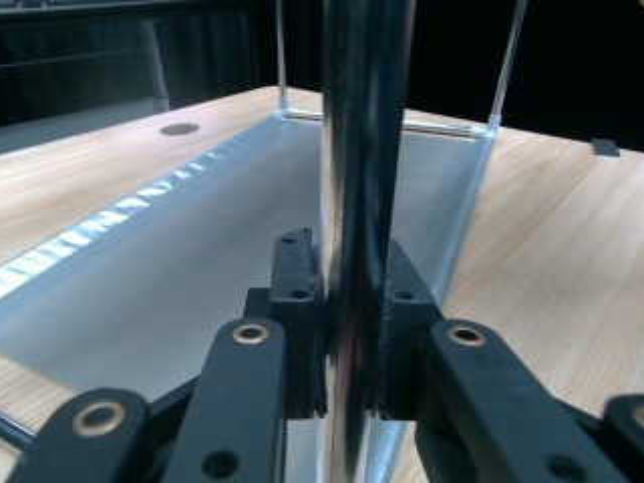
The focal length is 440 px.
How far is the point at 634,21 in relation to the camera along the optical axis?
2.447 feet

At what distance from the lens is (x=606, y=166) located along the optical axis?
0.441 m

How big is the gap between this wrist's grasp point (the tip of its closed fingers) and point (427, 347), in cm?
4.3

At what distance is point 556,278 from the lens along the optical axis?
11.13 inches

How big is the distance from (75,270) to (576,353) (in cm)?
30.1

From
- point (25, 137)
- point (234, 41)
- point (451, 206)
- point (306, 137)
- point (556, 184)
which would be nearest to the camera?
point (451, 206)

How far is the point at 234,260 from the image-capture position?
0.972 feet

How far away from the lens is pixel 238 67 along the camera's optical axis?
7.656 ft

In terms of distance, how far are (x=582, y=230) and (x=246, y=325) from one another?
0.330 metres

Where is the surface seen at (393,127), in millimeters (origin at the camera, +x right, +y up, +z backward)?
(10, 16, -63)

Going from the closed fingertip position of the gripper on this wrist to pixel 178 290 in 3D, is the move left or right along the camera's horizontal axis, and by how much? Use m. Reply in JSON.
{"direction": "left", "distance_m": 0.091}

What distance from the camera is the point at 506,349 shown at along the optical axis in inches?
2.82

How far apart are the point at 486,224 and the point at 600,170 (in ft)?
0.575

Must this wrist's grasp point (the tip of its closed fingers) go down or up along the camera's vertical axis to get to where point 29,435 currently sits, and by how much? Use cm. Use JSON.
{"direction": "down", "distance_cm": 7.6}

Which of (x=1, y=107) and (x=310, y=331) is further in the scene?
(x=1, y=107)

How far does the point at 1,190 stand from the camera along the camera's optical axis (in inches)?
15.41

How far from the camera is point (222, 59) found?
2.243 m

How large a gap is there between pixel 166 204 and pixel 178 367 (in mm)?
189

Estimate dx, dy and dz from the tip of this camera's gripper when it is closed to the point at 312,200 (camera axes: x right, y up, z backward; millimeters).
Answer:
(-10, 43, -261)

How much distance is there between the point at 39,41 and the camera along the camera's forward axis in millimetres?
1561

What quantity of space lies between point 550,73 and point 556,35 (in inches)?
2.55

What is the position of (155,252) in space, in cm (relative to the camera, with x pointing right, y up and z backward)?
(-11.8, -0.8, -30.3)

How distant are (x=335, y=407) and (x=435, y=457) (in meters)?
0.019

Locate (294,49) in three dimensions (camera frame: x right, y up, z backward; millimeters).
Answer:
(-94, 647, -1465)

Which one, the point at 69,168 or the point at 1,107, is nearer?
the point at 69,168

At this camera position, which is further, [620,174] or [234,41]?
[234,41]

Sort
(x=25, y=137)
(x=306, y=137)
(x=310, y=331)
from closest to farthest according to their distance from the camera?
1. (x=310, y=331)
2. (x=306, y=137)
3. (x=25, y=137)
